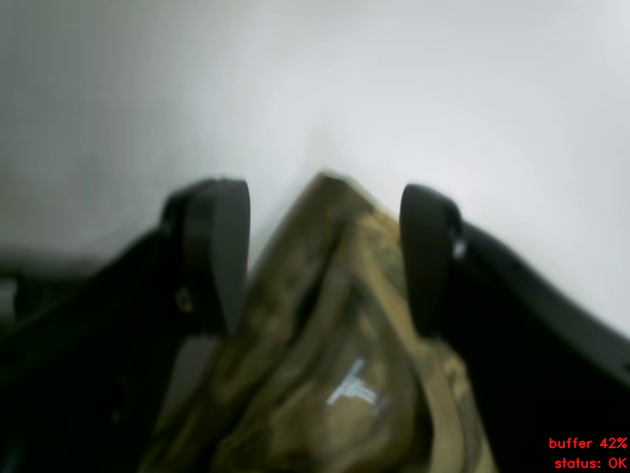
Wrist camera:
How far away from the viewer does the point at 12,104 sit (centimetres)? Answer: 20.6 cm
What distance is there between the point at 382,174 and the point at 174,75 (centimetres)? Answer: 13.1 cm
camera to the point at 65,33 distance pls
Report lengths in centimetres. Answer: 20.0 cm
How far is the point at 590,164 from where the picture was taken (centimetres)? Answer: 21.5 cm
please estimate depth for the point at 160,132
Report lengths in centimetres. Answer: 20.9 cm
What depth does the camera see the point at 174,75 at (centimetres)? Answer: 20.3 cm
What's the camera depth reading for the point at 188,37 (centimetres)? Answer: 20.0 cm
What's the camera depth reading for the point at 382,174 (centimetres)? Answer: 21.3 cm
